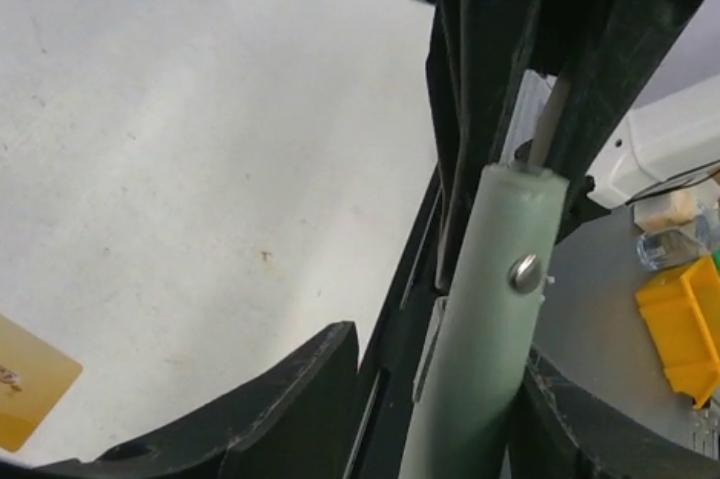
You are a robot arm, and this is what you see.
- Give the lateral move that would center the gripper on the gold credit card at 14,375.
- Estimate: 22.2 centimetres to the left.
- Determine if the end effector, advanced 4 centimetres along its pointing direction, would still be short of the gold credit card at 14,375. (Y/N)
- Y.
